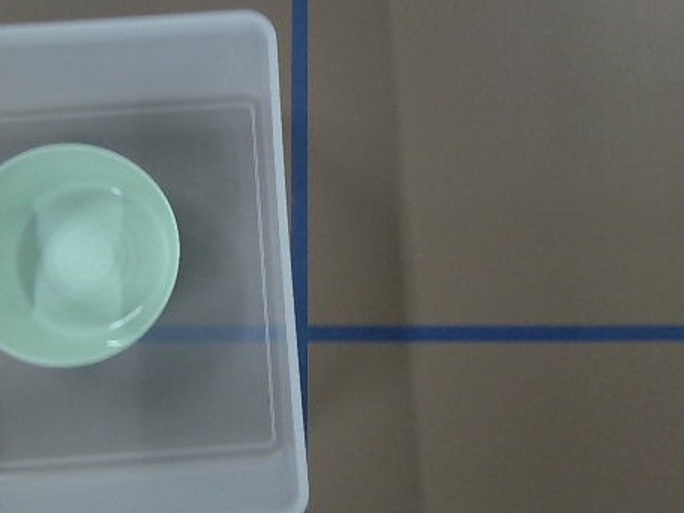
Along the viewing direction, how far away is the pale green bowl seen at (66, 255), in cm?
Close to 40.5 cm.
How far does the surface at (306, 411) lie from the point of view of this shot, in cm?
It's 41.0 cm away.
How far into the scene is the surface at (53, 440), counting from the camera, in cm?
It's about 39.7 cm away.
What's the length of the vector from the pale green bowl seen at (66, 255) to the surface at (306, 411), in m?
Somewhere around 0.168 m.
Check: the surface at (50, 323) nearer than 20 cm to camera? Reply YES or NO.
NO
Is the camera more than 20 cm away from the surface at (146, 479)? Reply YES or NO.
YES
